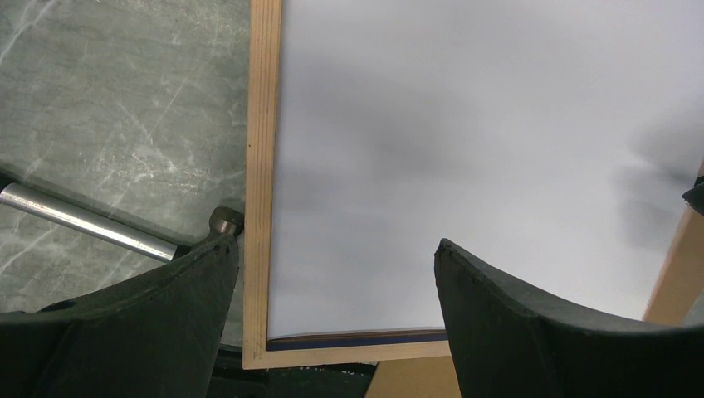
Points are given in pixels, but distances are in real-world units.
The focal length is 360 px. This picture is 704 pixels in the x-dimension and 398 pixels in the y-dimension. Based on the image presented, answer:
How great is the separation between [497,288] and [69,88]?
21.9cm

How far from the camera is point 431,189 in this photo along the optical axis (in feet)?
0.815

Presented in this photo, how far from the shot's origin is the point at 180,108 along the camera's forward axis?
19.7cm

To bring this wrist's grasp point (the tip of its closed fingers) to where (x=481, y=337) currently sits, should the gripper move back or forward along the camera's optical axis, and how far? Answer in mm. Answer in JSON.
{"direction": "back", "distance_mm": 54}

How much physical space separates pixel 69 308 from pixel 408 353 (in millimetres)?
252

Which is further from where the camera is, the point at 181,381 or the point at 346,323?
the point at 346,323

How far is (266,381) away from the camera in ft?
0.898

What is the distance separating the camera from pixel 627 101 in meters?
0.258

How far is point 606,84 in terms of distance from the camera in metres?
0.249

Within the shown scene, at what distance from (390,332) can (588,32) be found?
0.254m

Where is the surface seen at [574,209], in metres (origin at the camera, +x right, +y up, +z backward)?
(0.178, -0.006, -0.282)

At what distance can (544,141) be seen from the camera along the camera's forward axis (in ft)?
0.833

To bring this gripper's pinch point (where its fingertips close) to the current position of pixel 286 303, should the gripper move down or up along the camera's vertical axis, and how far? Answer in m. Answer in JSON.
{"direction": "down", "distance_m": 0.056}

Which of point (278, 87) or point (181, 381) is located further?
point (278, 87)

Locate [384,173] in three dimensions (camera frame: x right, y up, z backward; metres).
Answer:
(0.022, 0.018, -0.237)

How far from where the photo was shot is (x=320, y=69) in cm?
20.6

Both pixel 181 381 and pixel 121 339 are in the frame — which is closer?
pixel 121 339

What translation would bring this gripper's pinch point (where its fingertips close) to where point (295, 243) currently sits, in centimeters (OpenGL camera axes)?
(-3.1, -1.1, -9.2)

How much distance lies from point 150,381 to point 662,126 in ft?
1.175

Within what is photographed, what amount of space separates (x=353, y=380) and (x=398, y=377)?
4.0 centimetres

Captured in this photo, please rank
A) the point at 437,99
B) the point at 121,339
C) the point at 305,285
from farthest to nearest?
the point at 305,285
the point at 437,99
the point at 121,339

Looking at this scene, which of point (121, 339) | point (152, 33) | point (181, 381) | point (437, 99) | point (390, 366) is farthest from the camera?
point (390, 366)

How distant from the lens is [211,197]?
0.218 metres

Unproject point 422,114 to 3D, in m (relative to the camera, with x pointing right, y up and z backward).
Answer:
(0.045, 0.055, -0.229)

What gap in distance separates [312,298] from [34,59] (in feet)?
0.682

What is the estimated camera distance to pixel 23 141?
186 millimetres

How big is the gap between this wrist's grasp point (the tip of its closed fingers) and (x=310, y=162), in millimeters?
88
